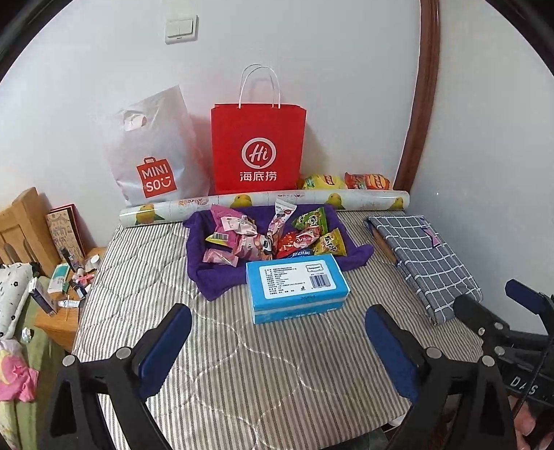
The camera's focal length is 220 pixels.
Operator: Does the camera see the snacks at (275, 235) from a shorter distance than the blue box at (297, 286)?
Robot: no
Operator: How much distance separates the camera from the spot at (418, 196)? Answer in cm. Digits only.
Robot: 74.2
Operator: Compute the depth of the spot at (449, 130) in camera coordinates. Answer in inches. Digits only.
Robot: 21.3
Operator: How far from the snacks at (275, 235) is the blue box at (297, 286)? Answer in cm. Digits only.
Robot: 13.8
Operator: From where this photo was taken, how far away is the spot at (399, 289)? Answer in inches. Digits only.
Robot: 16.1
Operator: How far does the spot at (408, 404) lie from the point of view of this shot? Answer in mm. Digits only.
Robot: 210
